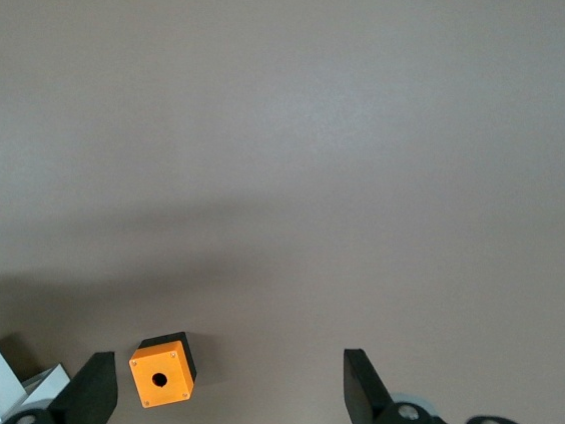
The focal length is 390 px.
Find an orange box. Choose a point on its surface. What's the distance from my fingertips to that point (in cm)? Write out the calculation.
Where the fingertips would meet: pixel (230, 357), depth ≈ 16.4 cm
Orange box: pixel (163, 369), depth ≈ 55.1 cm
Ahead = object depth - fingertip depth = 55.1 - 16.4 = 38.7 cm
Right of the fingertips ≈ -12.1 cm
Down from the fingertips ≈ 15.9 cm
Straight-line distance = sqrt(ahead^2 + right^2 + down^2) = sqrt(38.7^2 + (-12.1)^2 + 15.9^2) = 43.6 cm
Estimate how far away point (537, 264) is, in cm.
57.0
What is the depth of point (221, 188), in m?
0.569
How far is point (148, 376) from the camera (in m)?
0.555
